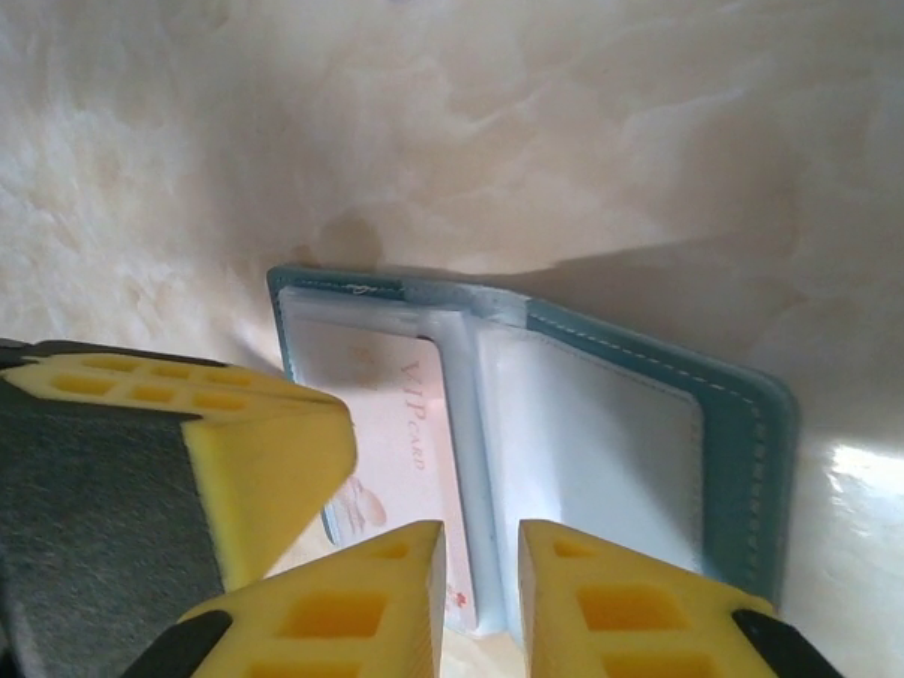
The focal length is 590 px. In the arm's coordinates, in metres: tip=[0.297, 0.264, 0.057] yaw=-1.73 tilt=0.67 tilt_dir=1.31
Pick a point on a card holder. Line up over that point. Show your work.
Card holder: pixel (603, 430)
Spot straight below the gripper: (610, 428)
Offset right in the image ≈ -0.002 m
Offset up in the image ≈ -0.001 m
Image right, in the arm's axes = (cos(yaw), sin(yaw)) = (cos(-1.73), sin(-1.73)) = (-0.159, -0.987)
Image up, in the arm's axes = (-sin(yaw), cos(yaw)) = (0.987, -0.159)
Move = offset right · image right + offset up · image up = -0.002 · (-0.159, -0.987) + (-0.001) · (0.987, -0.159) = (-0.001, 0.002) m
Goal = tip + move = (0.297, 0.264) + (-0.001, 0.002) = (0.296, 0.266) m
Length of the move = √((-0.001)² + 0.002²) = 0.002 m
Lined up to begin with (within 0.02 m)? 0.002 < 0.02, so yes
